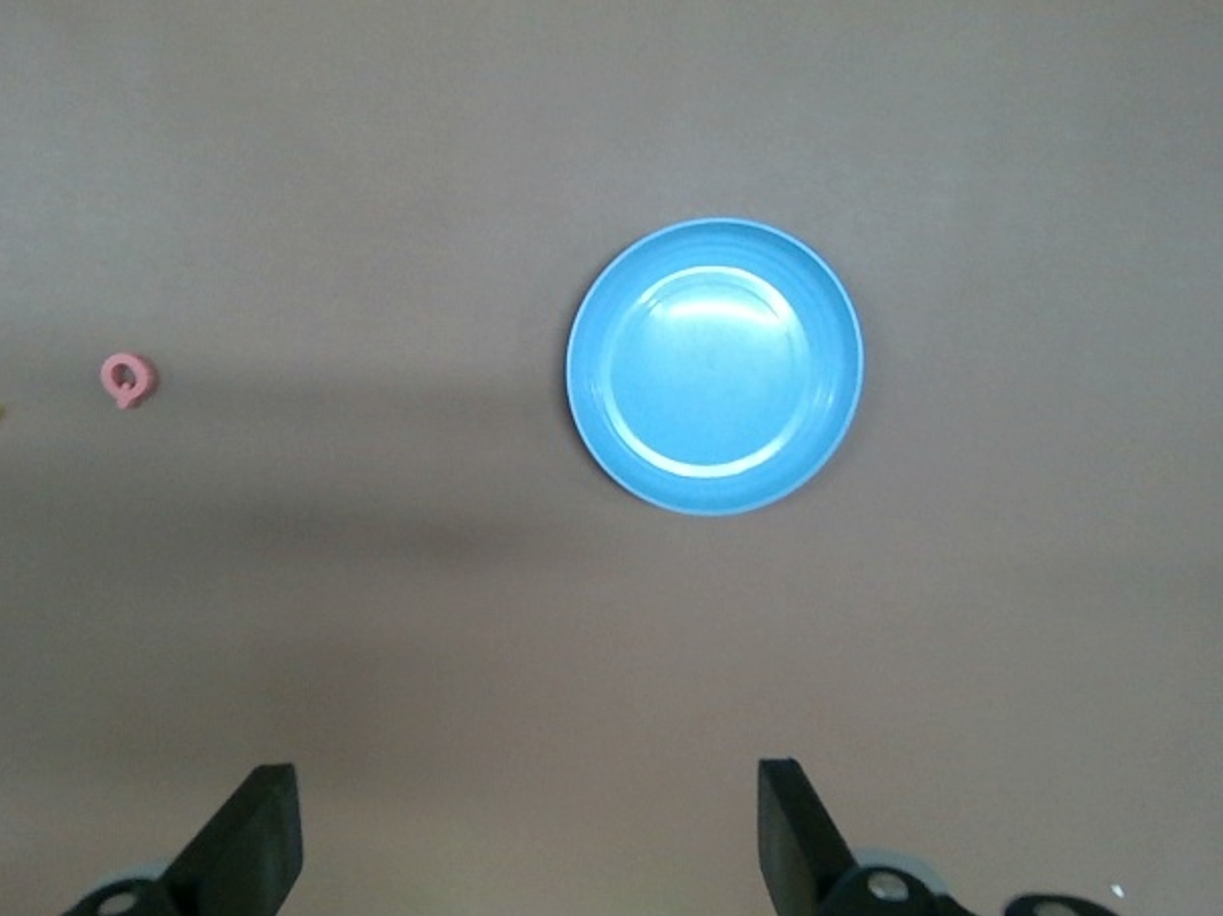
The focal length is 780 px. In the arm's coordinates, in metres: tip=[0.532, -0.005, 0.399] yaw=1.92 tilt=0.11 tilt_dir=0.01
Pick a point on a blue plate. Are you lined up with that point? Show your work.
Blue plate: at (713, 344)
Going straight down, the gripper lands at: (582, 445)
Offset right in the picture: about 0.090 m
Offset up in the picture: about 0.072 m
Picture right, in the arm's axes = (cos(yaw), sin(yaw)) = (cos(1.92), sin(1.92)) = (-0.342, 0.940)
Picture up, in the arm's axes = (-sin(yaw), cos(yaw)) = (-0.940, -0.342)
Move = offset right * picture right + offset up * picture up = 0.090 * (-0.342, 0.940) + 0.072 * (-0.940, -0.342) = (-0.098, 0.060) m
Goal = tip + move = (0.532, -0.005) + (-0.098, 0.060) = (0.434, 0.055) m
Distance to move = sqrt((-0.098)^2 + 0.060^2) = 0.115 m
Lined up (within 0.02 m)? 0.115 >= 0.02, so no
